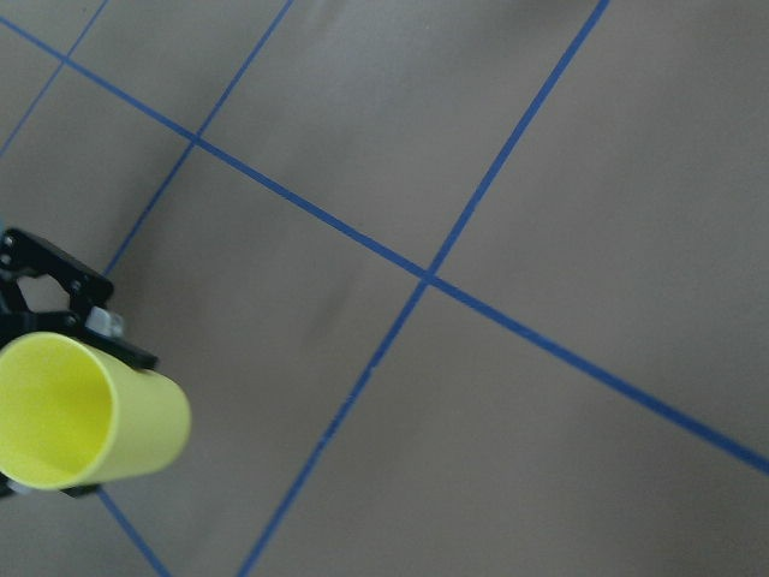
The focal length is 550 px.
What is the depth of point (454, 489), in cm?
46.2
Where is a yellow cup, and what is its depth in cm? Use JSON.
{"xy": [63, 385], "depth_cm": 32.0}
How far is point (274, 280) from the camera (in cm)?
60.6
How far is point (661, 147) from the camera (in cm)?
47.6
